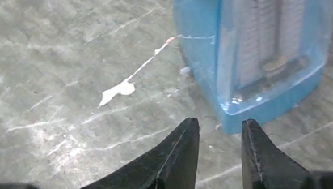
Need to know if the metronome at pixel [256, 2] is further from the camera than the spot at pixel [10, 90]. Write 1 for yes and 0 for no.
0
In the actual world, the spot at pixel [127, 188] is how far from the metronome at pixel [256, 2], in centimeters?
8.6 cm
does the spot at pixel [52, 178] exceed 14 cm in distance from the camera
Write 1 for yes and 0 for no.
1
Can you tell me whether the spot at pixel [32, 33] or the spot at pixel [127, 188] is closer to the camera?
The spot at pixel [127, 188]
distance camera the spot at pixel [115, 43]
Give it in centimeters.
32.5 cm
